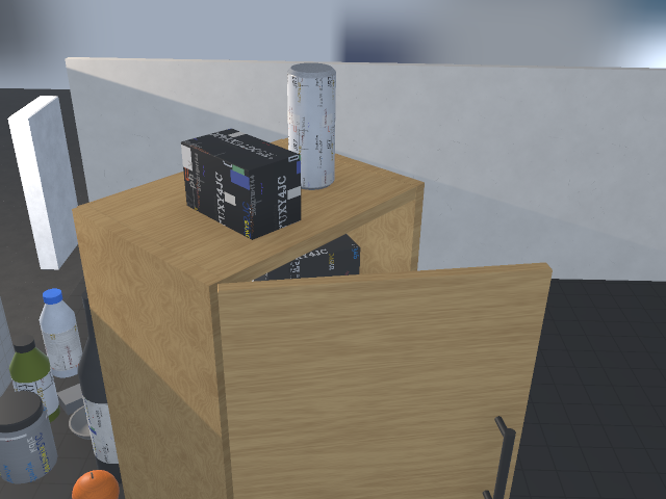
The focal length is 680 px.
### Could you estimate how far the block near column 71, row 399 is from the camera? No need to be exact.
1.12 m.

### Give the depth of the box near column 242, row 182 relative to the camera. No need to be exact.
0.65 m.

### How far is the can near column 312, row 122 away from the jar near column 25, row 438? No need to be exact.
0.61 m.

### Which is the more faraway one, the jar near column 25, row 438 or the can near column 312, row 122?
The jar.

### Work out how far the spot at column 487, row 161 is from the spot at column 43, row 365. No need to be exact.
0.98 m.

